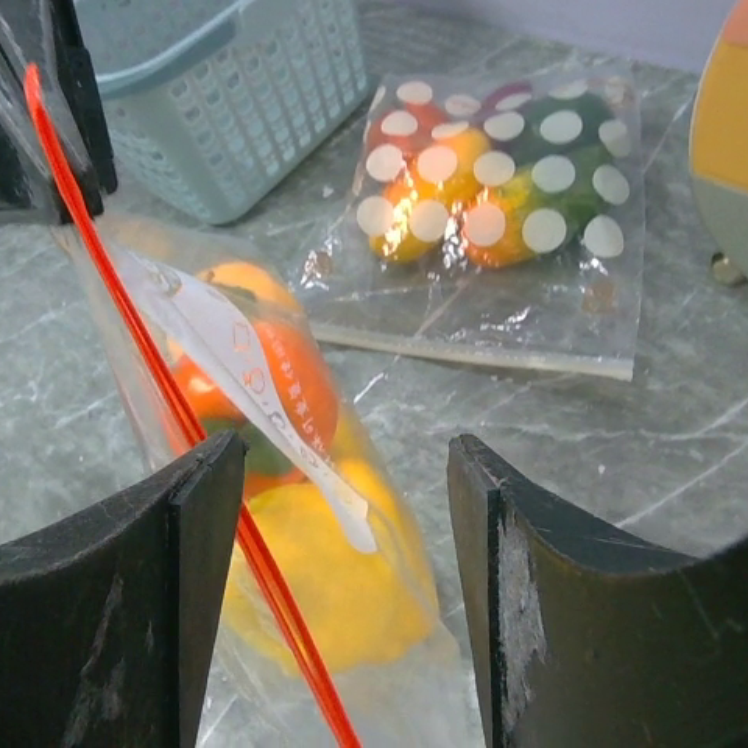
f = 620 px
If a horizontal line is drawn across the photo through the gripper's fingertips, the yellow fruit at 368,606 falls below it.
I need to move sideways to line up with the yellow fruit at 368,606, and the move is 0.3 cm right.
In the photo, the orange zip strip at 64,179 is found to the left of the gripper.
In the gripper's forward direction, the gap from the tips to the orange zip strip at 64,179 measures 4.1 cm.
